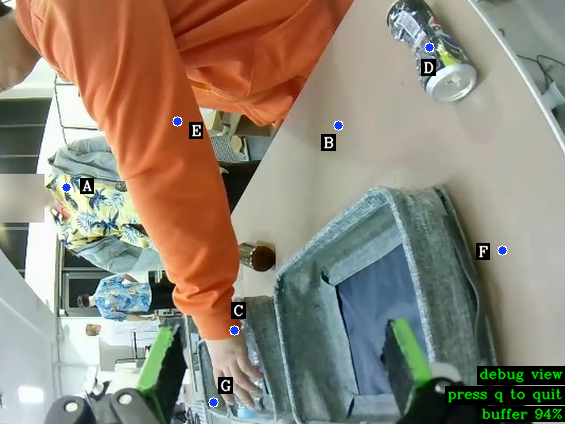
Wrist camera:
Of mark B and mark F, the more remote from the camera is mark B.
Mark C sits 0.553 m from the camera.
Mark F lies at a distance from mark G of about 1.022 m.
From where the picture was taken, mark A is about 1.227 m away.
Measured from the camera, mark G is 1.053 m away.
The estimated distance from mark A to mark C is 1.017 m.
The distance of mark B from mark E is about 0.229 m.
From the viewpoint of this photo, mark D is 0.309 m away.
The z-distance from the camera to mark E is 0.463 m.
